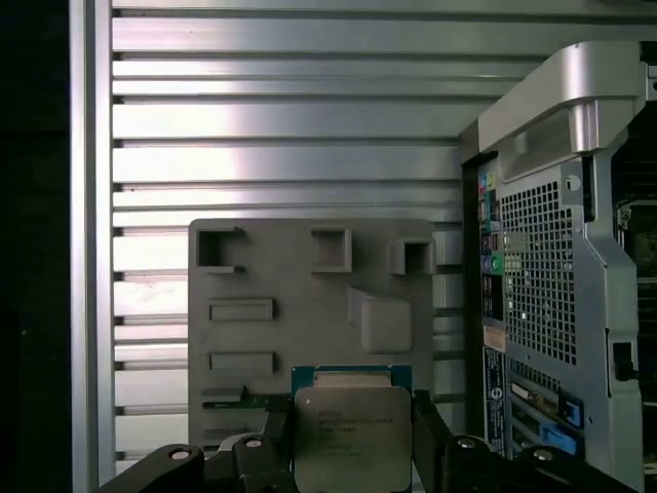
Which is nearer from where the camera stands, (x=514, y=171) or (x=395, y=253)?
(x=514, y=171)

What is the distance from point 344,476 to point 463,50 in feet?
1.244

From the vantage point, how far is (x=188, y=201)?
368mm

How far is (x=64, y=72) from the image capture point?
3.790 ft

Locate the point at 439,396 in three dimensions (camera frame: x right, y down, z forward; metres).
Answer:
(0.104, 0.134, 0.374)

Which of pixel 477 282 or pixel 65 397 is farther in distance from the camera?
pixel 65 397

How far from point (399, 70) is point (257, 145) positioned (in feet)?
0.494

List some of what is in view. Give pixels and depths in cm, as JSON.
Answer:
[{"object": "grey fixture", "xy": [308, 308], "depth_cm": 36.3}, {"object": "cpu", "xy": [352, 440], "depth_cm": 14.6}]

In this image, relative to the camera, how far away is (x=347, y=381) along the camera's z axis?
5.93 inches

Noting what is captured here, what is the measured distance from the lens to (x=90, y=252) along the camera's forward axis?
362mm

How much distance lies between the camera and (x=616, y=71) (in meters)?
0.211

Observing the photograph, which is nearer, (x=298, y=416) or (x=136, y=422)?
(x=298, y=416)

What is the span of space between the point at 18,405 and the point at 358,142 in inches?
50.75

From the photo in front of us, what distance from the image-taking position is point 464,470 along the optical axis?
0.325 feet

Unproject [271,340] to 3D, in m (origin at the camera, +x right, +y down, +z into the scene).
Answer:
(-0.049, 0.079, 0.361)

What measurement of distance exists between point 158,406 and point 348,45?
0.371 metres

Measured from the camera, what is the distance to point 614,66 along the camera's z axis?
211 mm

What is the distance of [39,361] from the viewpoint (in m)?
1.140
